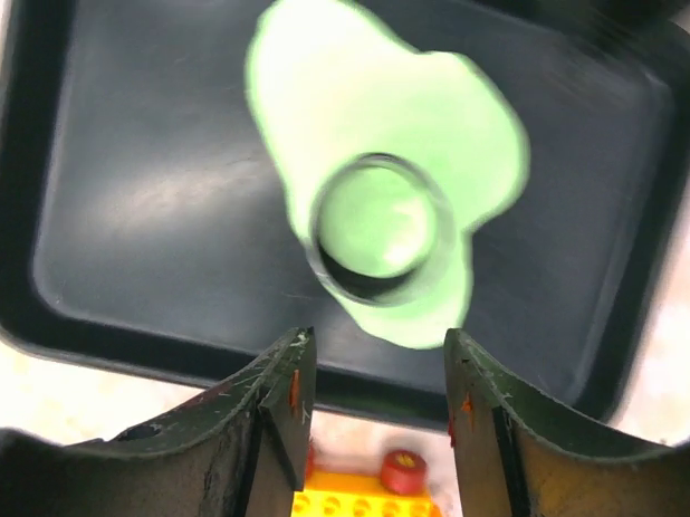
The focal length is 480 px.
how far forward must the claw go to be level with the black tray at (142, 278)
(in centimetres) 8 centimeters
